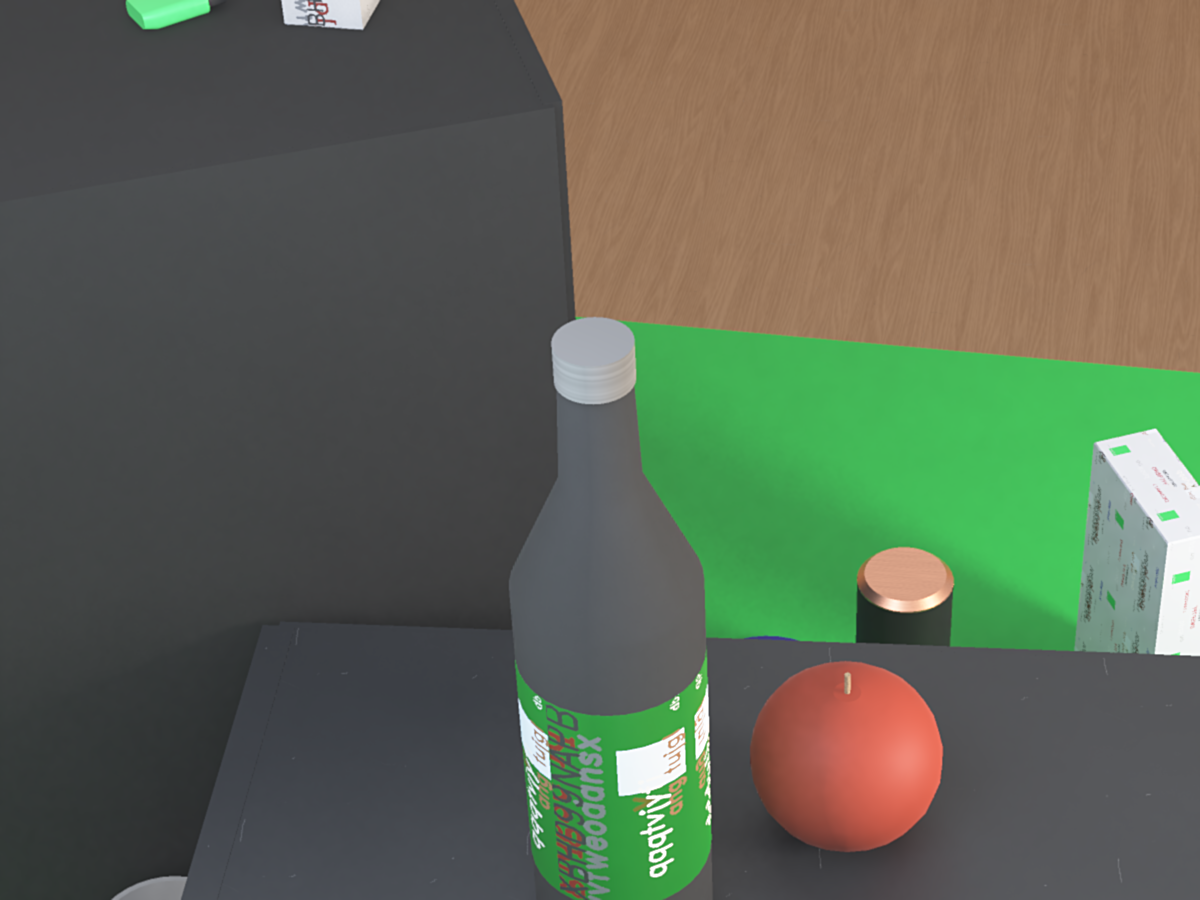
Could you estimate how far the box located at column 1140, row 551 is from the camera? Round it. The box located at column 1140, row 551 has a depth from the camera of 1.4m.
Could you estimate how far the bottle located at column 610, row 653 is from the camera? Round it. The bottle located at column 610, row 653 has a depth from the camera of 1.0m.
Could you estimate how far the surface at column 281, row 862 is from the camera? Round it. The surface at column 281, row 862 has a depth from the camera of 1.2m.
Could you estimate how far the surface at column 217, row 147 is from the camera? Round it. The surface at column 217, row 147 has a depth from the camera of 1.1m.
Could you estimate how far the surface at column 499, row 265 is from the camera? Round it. The surface at column 499, row 265 has a depth from the camera of 1.2m.
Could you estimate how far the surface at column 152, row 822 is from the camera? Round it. The surface at column 152, row 822 has a depth from the camera of 1.4m.
